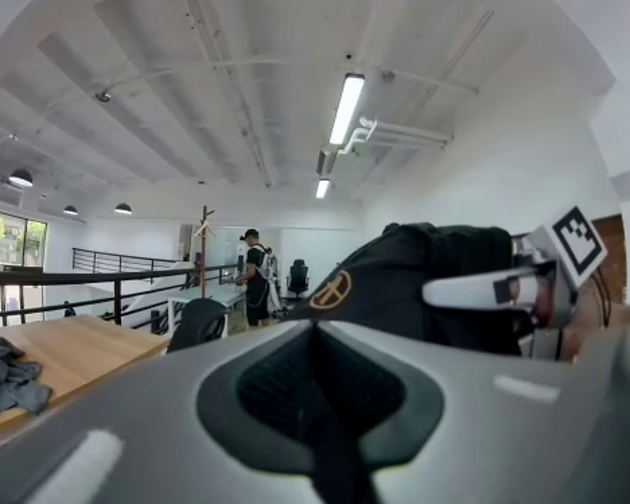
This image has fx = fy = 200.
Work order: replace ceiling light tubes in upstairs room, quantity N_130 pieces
Q: Quick check: how far is pixel (226, 89) from the garment near (439, 272)?
A: 3.07 meters
Q: Find out if pixel (352, 233) is farther than 3 meters from the camera
(Y/N)
A: Y
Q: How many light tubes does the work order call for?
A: The work order calls for N_130 pieces.
Q: Give me the depth of the garment near (439, 272).
A: 0.18 meters
Q: Need the closer of pixel (229, 46) and pixel (273, 148) to the camera.
A: Pixel (229, 46)
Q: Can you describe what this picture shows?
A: A wide-angle view of a bright, white-walled room with a black railing, a wooden table, a person in a dark cap standing in the background, and someone in black clothing close to the camera beside a black-and-white square marker.
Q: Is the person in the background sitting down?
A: No, the person in the background is standing.
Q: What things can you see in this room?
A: Wooden table, grey cloth, black railing, office chair, ceiling lights, people, black-and-white marker
